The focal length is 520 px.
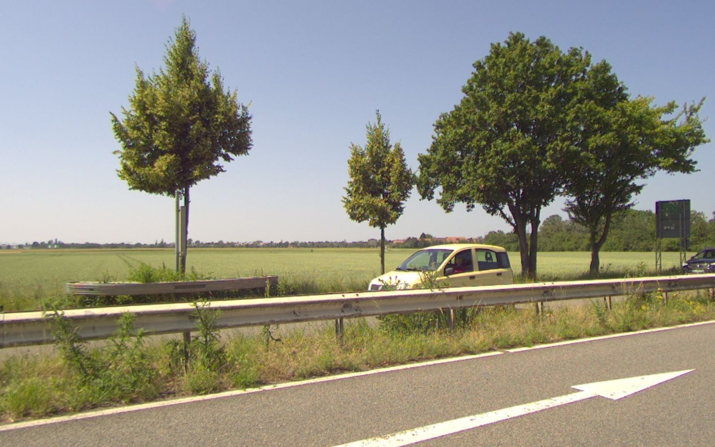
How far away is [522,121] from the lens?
28.8m

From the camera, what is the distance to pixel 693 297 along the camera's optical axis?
39.1ft

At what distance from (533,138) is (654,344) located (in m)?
22.1

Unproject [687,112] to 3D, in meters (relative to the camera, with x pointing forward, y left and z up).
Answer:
(30.43, -18.61, 6.03)

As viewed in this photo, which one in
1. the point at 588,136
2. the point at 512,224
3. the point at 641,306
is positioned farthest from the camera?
the point at 512,224

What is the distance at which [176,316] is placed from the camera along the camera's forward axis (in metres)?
5.54

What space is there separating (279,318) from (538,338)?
3.74m

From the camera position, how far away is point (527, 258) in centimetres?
1242

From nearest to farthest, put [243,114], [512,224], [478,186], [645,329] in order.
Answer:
[645,329], [243,114], [478,186], [512,224]

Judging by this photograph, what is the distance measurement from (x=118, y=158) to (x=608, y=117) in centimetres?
2360

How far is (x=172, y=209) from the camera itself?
15574 mm

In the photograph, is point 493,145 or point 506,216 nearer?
point 493,145

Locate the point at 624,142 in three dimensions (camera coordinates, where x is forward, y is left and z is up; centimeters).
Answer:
(2841, -1416, 412)

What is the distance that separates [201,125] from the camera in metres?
19.0

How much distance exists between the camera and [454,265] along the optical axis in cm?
1149

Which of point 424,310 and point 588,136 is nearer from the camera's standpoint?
point 424,310

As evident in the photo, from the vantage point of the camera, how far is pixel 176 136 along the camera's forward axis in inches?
767

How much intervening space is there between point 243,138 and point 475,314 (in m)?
16.1

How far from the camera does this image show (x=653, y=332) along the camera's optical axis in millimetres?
8184

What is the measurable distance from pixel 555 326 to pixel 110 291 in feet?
39.1

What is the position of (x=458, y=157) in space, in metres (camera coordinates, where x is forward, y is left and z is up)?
(33.26, -6.33, 4.01)

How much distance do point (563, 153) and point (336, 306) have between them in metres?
23.1

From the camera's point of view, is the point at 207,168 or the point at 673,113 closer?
the point at 207,168
